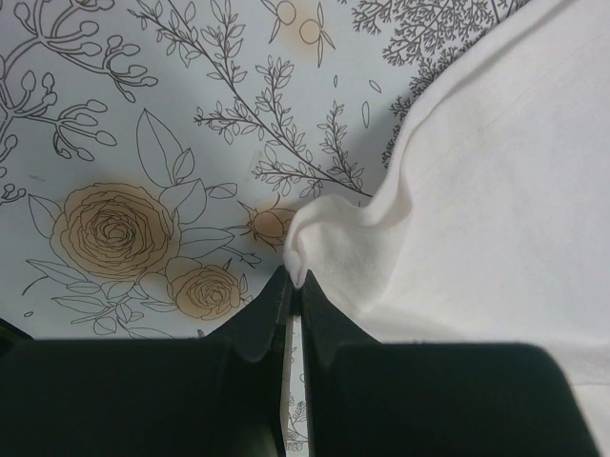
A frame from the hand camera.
Operator: Tell me the distance from the viewpoint to point (117,312). I need it in metres. Reply in plain English.
Robot: 0.145 m or so.
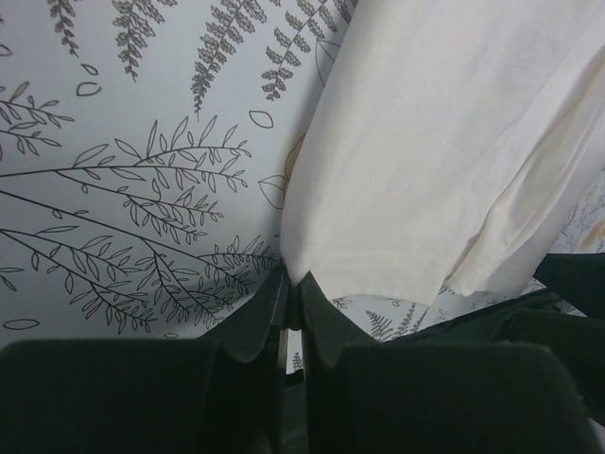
Operator: Tell me the distance from the viewpoint to point (74,178). I need it in metres. Reply in plain English.
Robot: 0.091 m or so.
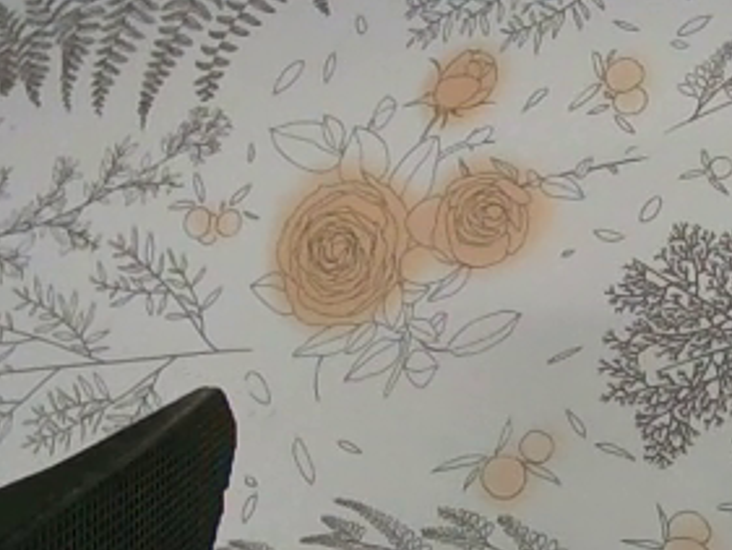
Operator: Tell me the distance from the viewpoint to point (590,134). I need it in metres. Reply in plain English.
Robot: 0.259 m or so.
